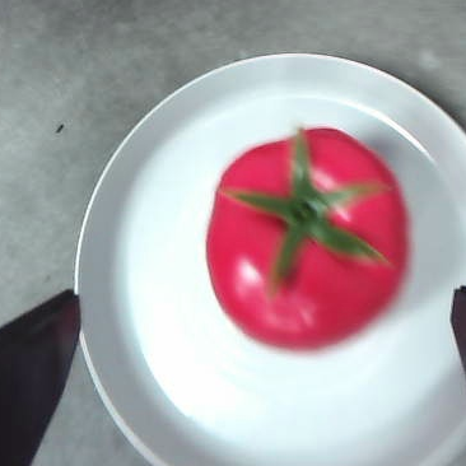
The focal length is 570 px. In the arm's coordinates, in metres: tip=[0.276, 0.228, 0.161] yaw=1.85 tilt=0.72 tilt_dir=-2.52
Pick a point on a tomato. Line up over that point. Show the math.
Tomato: at (307, 237)
Where the gripper would land: (332, 322)
Error right in the picture ≈ -0.006 m
Error up in the picture ≈ 0.028 m
Picture right, in the arm's axes = (cos(yaw), sin(yaw)) = (cos(1.85), sin(1.85)) = (-0.276, 0.961)
Picture up, in the arm's axes = (-sin(yaw), cos(yaw)) = (-0.961, -0.276)
Move = error right × picture right + error up × picture up = -0.006 × (-0.276, 0.961) + 0.028 × (-0.961, -0.276) = (-0.025, -0.013) m
Target = tip + move = (0.276, 0.228) + (-0.025, -0.013) = (0.251, 0.215) m
Length of the move = √((-0.025)² + (-0.013)²) = 0.028 m
Lined up before the move (within 0.02 m)? 0.028 ≥ 0.02, so no
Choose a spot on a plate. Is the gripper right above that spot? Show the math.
Plate: at (155, 248)
Where the gripper would land: (332, 322)
Error right in the picture ≈ -0.090 m
Error up in the picture ≈ 0.035 m
Picture right, in the arm's axes = (cos(yaw), sin(yaw)) = (cos(1.85), sin(1.85)) = (-0.276, 0.961)
Picture up, in the arm's axes = (-sin(yaw), cos(yaw)) = (-0.961, -0.276)
Move = error right × picture right + error up × picture up = -0.090 × (-0.276, 0.961) + 0.035 × (-0.961, -0.276) = (-0.009, -0.096) m
Target = tip + move = (0.276, 0.228) + (-0.009, -0.096) = (0.267, 0.132) m
Length of the move = √((-0.009)² + (-0.096)²) = 0.096 m
Lined up (within 0.02 m)? 0.096 ≥ 0.02, so no
